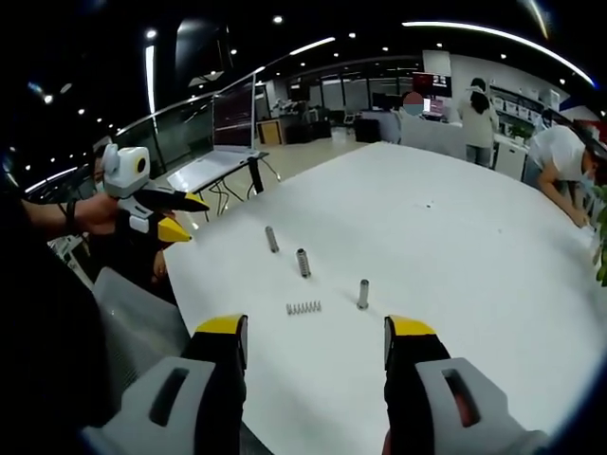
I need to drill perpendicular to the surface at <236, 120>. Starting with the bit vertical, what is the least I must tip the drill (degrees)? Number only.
78

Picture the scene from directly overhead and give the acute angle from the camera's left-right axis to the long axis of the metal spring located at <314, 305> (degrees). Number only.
3

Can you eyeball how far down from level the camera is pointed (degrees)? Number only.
34

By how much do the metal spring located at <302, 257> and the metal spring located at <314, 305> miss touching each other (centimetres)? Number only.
5

